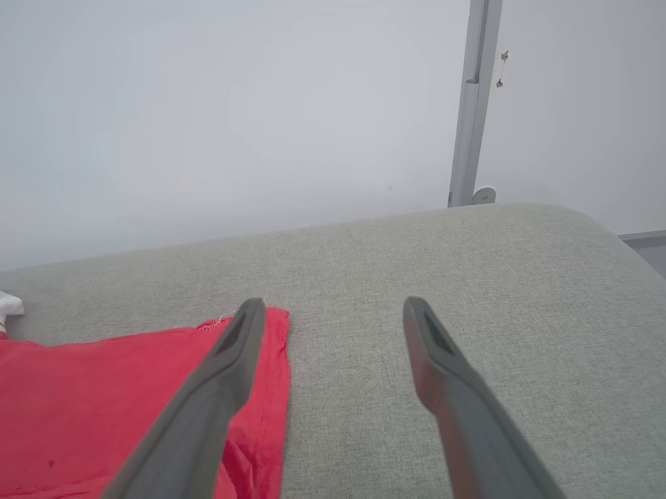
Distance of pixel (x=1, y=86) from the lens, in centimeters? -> It's roughly 43.1 centimeters from the lens.
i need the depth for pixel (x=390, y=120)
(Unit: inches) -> About 20.8 inches from the camera.
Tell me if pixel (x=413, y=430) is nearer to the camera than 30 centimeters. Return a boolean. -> true
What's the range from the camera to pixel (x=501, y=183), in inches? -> Its depth is about 26.6 inches.
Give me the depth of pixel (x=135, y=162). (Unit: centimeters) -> 51.5 centimeters, roughly.
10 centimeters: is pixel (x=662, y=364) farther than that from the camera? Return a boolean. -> true
